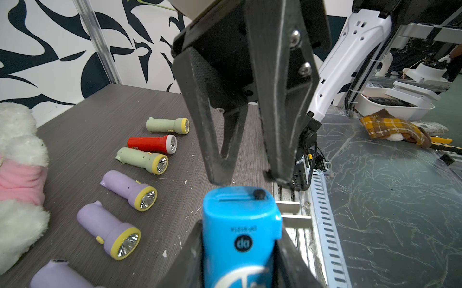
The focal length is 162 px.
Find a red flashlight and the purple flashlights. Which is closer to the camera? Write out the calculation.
Red flashlight: at (152, 144), depth: about 41.5 cm
Purple flashlights: at (130, 190), depth: about 32.3 cm
Compare the depths: 32.3 < 41.5
Closer: purple flashlights
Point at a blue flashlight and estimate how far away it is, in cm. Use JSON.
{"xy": [240, 224], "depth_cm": 6.7}
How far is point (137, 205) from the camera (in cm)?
31.0
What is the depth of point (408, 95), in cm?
62.4
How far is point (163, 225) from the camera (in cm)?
31.7
